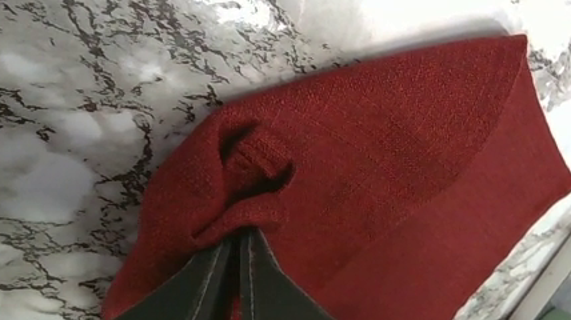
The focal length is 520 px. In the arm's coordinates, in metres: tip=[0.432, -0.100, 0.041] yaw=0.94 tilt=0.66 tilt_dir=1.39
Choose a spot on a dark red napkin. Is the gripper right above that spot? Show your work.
Dark red napkin: at (392, 175)
Spot straight below the gripper: (195, 198)
Offset right in the picture ~ 0.074 m
Offset up in the picture ~ -0.012 m (measured in the arm's xy plane; from this camera angle, the point appears above the landing spot)
Picture right, in the arm's axes = (cos(yaw), sin(yaw)) = (cos(0.94), sin(0.94)) = (0.590, 0.808)
Picture up, in the arm's axes = (-sin(yaw), cos(yaw)) = (-0.808, 0.590)
Move = offset right * picture right + offset up * picture up = 0.074 * (0.590, 0.808) + (-0.012) * (-0.808, 0.590) = (0.053, 0.053) m
Target = tip + move = (0.432, -0.100) + (0.053, 0.053) = (0.485, -0.047) m
Distance to move = sqrt(0.053**2 + 0.053**2) = 0.075 m
Lined up (within 0.02 m)? 0.075 >= 0.02, so no
